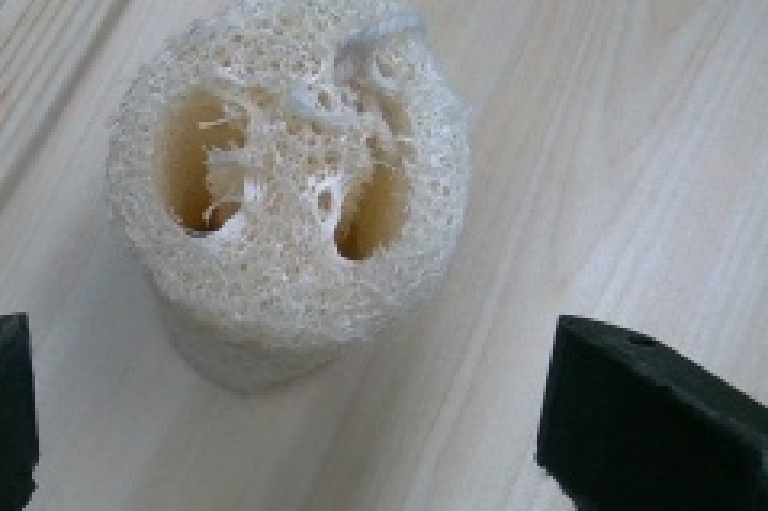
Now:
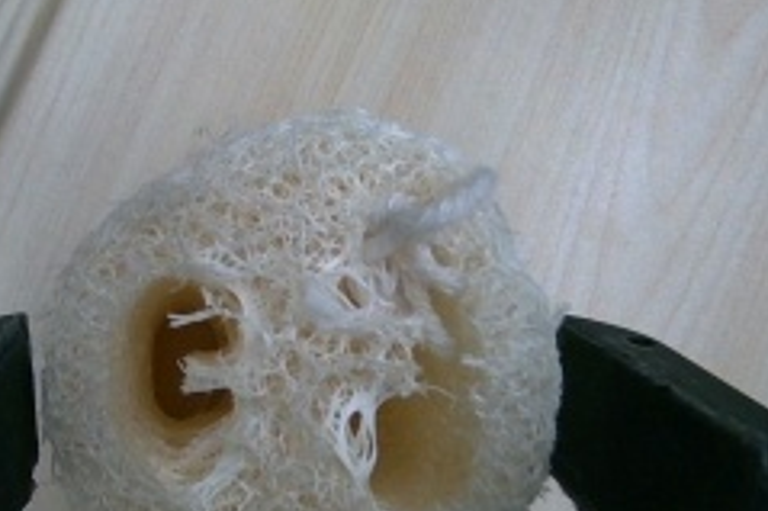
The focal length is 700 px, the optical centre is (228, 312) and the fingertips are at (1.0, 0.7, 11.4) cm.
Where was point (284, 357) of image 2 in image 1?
[276, 141]
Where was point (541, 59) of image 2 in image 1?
[514, 45]
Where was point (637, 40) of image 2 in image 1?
[595, 32]
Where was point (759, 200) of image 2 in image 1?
[696, 159]
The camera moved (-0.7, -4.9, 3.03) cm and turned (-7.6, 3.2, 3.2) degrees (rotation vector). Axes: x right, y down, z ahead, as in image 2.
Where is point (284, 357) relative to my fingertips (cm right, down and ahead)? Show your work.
Same point in image 1: (276, 141)
Lens distortion: small
Corrected for the turn = (276, 141) rotated by (7.6, -3.2, -3.2) degrees = (225, 38)
Parallax in y = 38 − 357 = -319 px
Pixels from centre = 38 − 312 = -274 px
Depth = (focal length × move down − pixels from centre × move ahead) ÷ parallax = (700 × (-4.9) − (-274) × 3.03) ÷ (-319) = (-3430 − (-830.22)) ÷ (-319) = -2599.78 ÷ (-319) = 8.1 cm
Right of the camera = (x − centre x) × depth ÷ focal length = (284 − 228) × 8.1 ÷ 700 = 0.6 cm
Down from the camera = (y − centre y) × depth ÷ focal length = (357 − 312) × 8.1 ÷ 700 = 0.5 cm
From the fingertips = (right, down, depth) − fingertips = (0.6, 0.5, 8.1) − (1.0, 0.7, 11.4) = (-0.4, -0.2, -3.3) cm
Would closing now pinch that exact spot? maybe
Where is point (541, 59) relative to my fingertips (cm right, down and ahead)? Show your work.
Same point in image 1: (514, 45)
Lens distortion: small
Corrected for the turn = (514, 45) rotated by (7.6, -3.2, -3.2) degrees = (467, -76)
Parallax in y = -76 − 59 = -135 px
Pixels from centre = -76 − 312 = -388 px
Depth = (focal length × move down − pixels from centre × move ahead) ÷ parallax = (700 × (-4.9) − (-388) × 3.03) ÷ (-135) = (-3430 − (-1175.64)) ÷ (-135) = -2254.36 ÷ (-135) = 16.7 cm
Right of the camera = (x − centre x) × depth ÷ focal length = (541 − 228) × 16.7 ÷ 700 = 7.5 cm
Down from the camera = (y − centre y) × depth ÷ focal length = (59 − 312) × 16.7 ÷ 700 = -6.0 cm
From the fingertips = (right, down, depth) − fingertips = (7.5, -6.0, 16.7) − (1.0, 0.7, 11.4) = (6.5, -6.7, 5.3) cm
Would closing now pinch that exact spot? no
